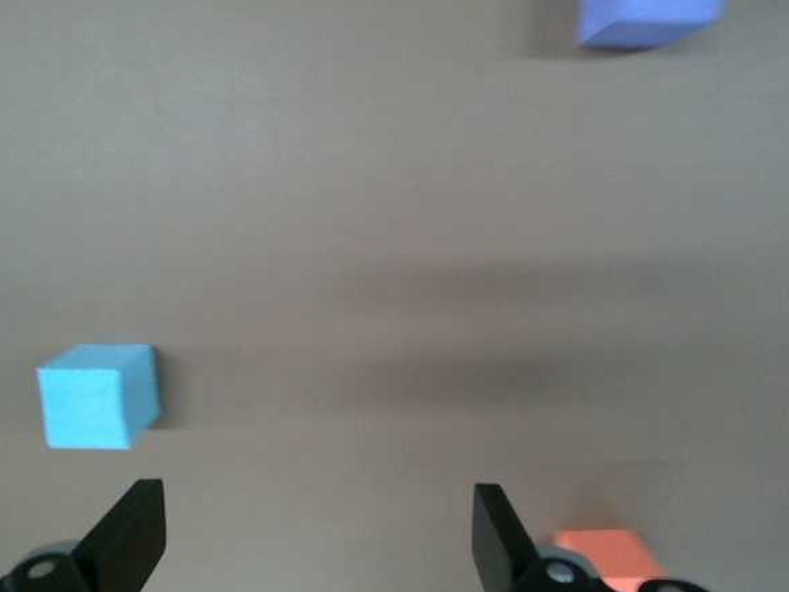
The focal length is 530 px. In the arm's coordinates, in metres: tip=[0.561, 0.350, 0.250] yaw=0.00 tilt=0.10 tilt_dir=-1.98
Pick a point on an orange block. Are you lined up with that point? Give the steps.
Orange block: at (618, 554)
Going straight down, the gripper lands at: (353, 311)
Offset right in the picture ≈ 0.214 m
Offset up in the picture ≈ -0.197 m
Picture right, in the arm's axes = (cos(yaw), sin(yaw)) = (cos(0.00), sin(0.00)) = (1.000, 0.000)
Picture up, in the arm's axes = (-sin(yaw), cos(yaw)) = (0.000, 1.000)
Move = offset right · picture right + offset up · picture up = 0.214 · (1.000, 0.000) + (-0.197) · (0.000, 1.000) = (0.214, -0.197) m
Goal = tip + move = (0.561, 0.350) + (0.214, -0.197) = (0.775, 0.153) m
Distance to move = √(0.214² + (-0.197)²) = 0.291 m
Lined up (within 0.02 m)? 0.291 ≥ 0.02, so no
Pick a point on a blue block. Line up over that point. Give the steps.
Blue block: at (99, 389)
Going straight down, the gripper lands at: (353, 311)
Offset right in the picture ≈ -0.175 m
Offset up in the picture ≈ -0.040 m
Picture right, in the arm's axes = (cos(yaw), sin(yaw)) = (cos(0.00), sin(0.00)) = (1.000, 0.000)
Picture up, in the arm's axes = (-sin(yaw), cos(yaw)) = (0.000, 1.000)
Move = offset right · picture right + offset up · picture up = -0.175 · (1.000, 0.000) + (-0.040) · (0.000, 1.000) = (-0.175, -0.040) m
Goal = tip + move = (0.561, 0.350) + (-0.175, -0.040) = (0.386, 0.310) m
Distance to move = √((-0.175)² + (-0.040)²) = 0.180 m
Lined up already (within 0.02 m)? 0.180 ≥ 0.02, so no
